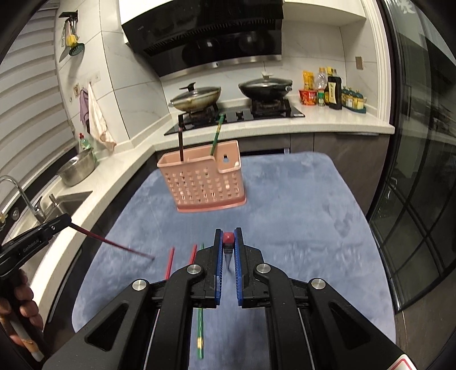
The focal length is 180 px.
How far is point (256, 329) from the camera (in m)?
0.209
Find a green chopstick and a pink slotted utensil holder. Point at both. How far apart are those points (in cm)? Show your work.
Green chopstick: pixel (201, 337), depth ≈ 20.8 cm
Pink slotted utensil holder: pixel (203, 183), depth ≈ 39.9 cm
Gap in the image plane ≈ 25.2 cm
Depth gap = 39.9 − 20.8 = 19.1 cm
Distance = √(gap in the image plane² + depth gap²) = √(25.2² + 19.1²) = 31.6 cm
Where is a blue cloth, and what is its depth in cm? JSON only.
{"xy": [301, 215], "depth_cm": 37.6}
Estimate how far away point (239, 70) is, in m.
1.049
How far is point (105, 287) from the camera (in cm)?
29.4
